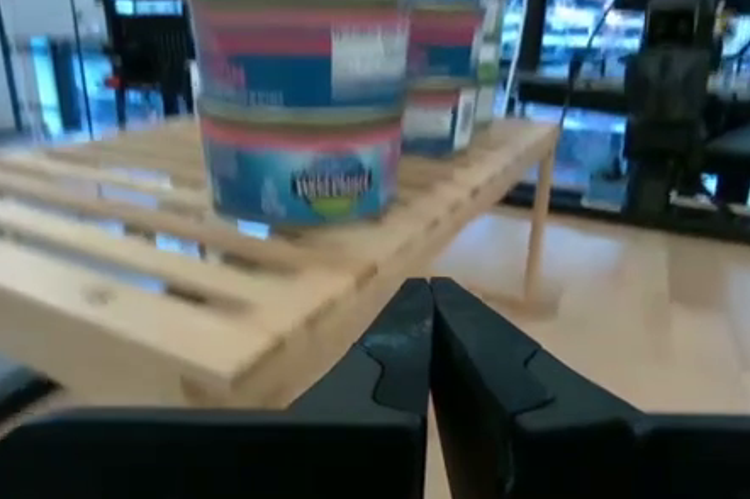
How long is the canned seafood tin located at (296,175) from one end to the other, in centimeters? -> 7.1 cm
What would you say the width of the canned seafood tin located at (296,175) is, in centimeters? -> 3.5 cm
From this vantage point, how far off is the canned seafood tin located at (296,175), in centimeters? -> 19.5 cm
